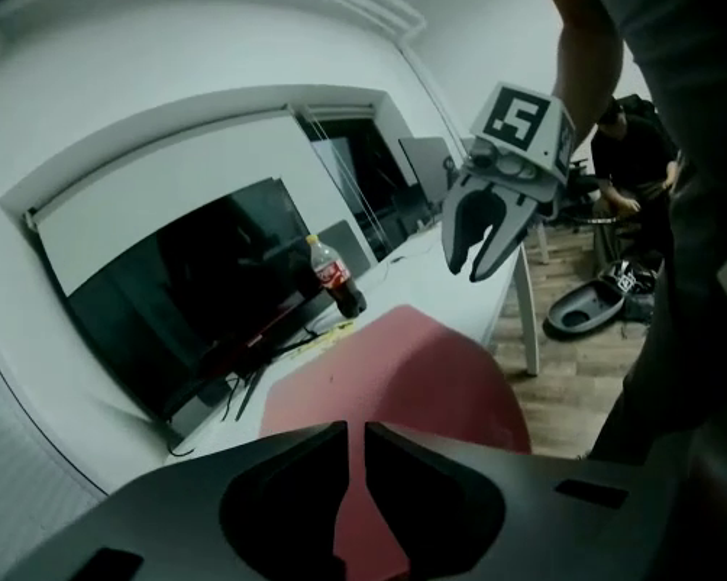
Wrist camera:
### camera to the surface at (559, 406) distance pls
Its depth is about 25.5 inches.

### Which one is closer to the lens, the surface at (188, 367) or the surface at (370, 412), in this image?
I'd say the surface at (370, 412).

### Tell me the distance from the camera to the surface at (271, 399).
That's 17.3 inches.

### Tell me the distance from the viewpoint to the surface at (257, 446).
Somewhere near 2.6 inches.

### Find the distance between the surface at (316, 164) and the camera.
Close to 43.5 inches.

### Depth reading at the surface at (267, 328)?
About 21.9 inches from the camera.

### how far away is the surface at (267, 328) from the surface at (316, 164)
37.7 inches or so.

